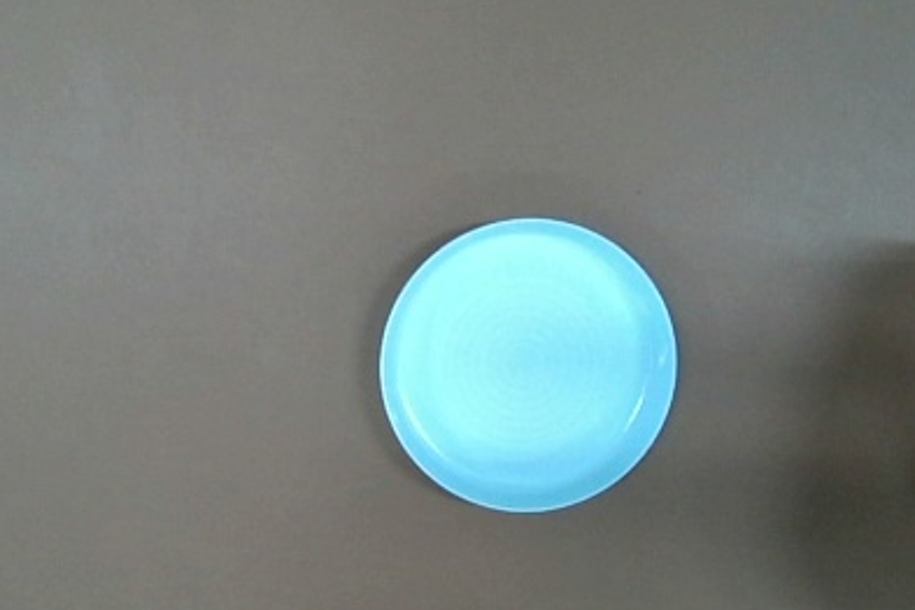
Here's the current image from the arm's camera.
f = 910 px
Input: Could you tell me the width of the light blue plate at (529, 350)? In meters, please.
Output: 0.186 metres
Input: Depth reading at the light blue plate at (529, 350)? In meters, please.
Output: 0.580 metres
